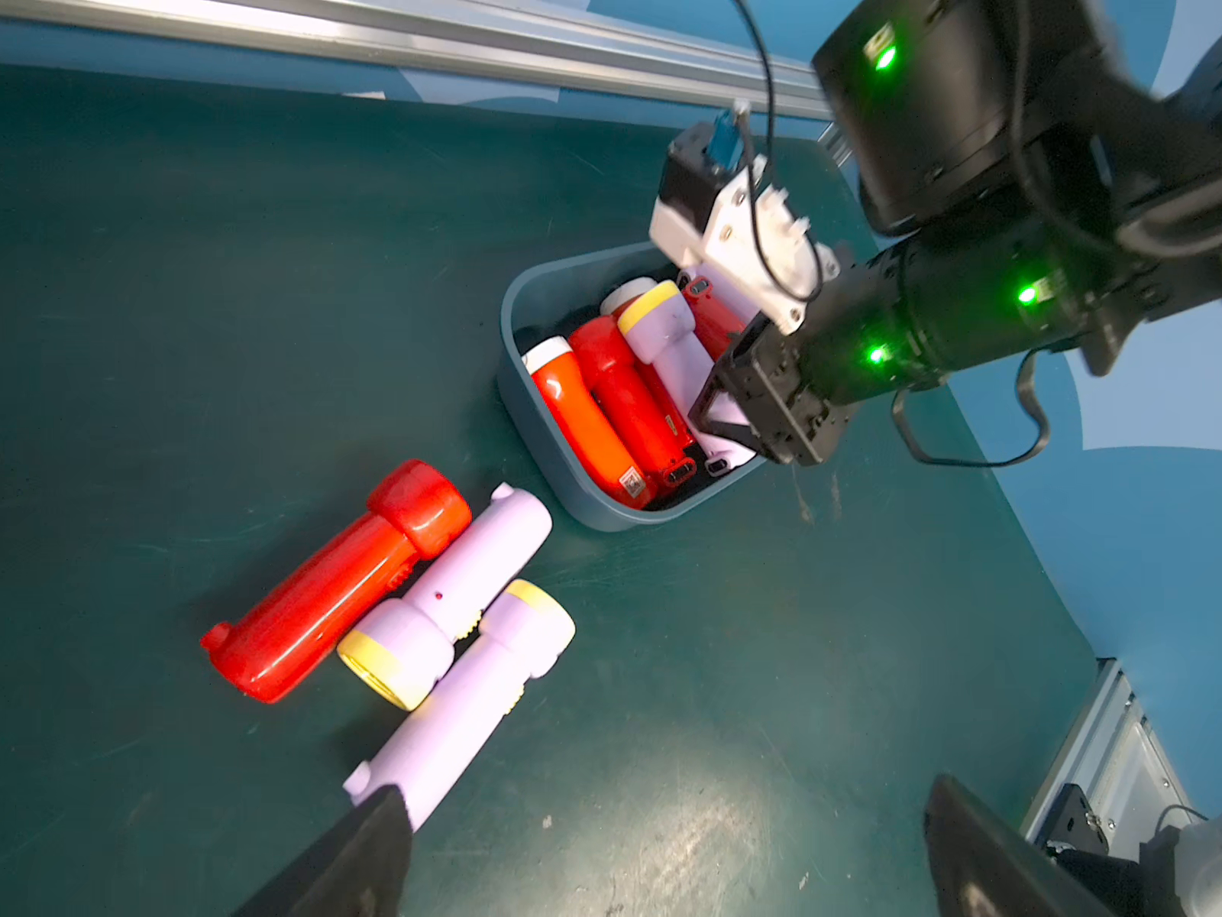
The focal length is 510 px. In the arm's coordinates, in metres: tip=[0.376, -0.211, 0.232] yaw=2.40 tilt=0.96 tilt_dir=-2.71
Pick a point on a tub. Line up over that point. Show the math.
Tub: pixel (553, 469)
Where the gripper would land: (480, 729)
Gap right in the image ≈ 0.026 m
Gap up in the image ≈ 0.135 m
Image right, in the arm's axes = (cos(yaw), sin(yaw)) = (cos(2.40), sin(2.40)) = (-0.737, 0.675)
Image up, in the arm's axes = (-sin(yaw), cos(yaw)) = (-0.675, -0.737)
Move = gap right × image right + gap up × image up = 0.026 × (-0.737, 0.675) + 0.135 × (-0.675, -0.737) = (-0.110, -0.082) m
New position = tip + move = (0.376, -0.211) + (-0.110, -0.082) = (0.266, -0.293) m
Length of the move = √((-0.110)² + (-0.082)²) = 0.137 m
Lined up before the move (within 0.02 m)? 0.137 ≥ 0.02, so no
